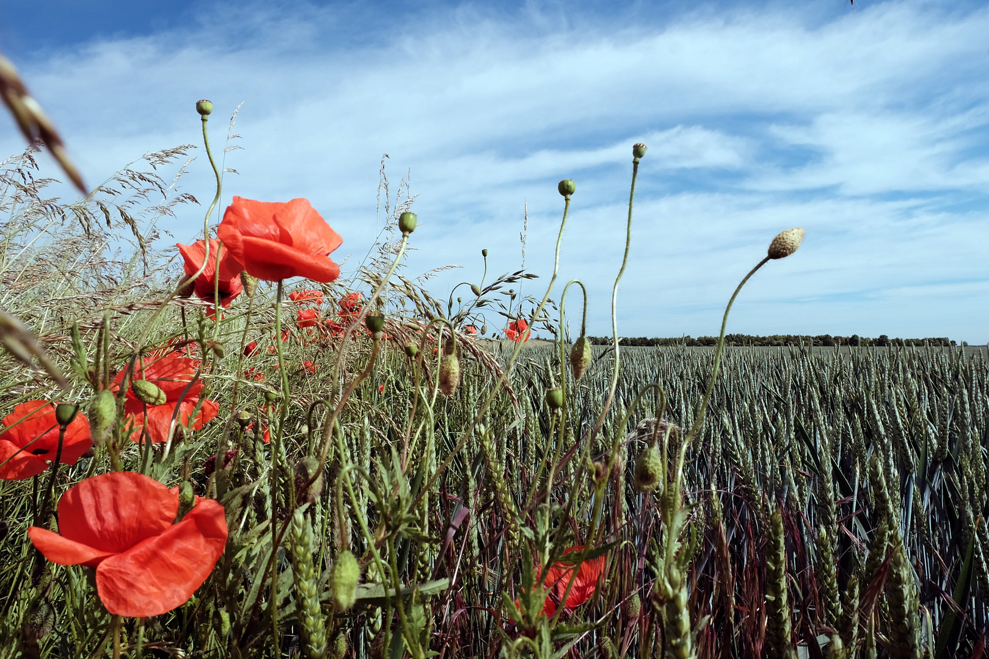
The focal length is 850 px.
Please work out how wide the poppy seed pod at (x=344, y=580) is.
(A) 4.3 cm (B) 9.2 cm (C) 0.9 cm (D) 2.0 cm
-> C
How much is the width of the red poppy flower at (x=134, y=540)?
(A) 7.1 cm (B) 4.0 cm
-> A
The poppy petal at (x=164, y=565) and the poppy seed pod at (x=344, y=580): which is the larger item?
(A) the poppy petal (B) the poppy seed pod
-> A
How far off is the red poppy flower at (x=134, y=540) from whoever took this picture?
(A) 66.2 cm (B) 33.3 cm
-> B
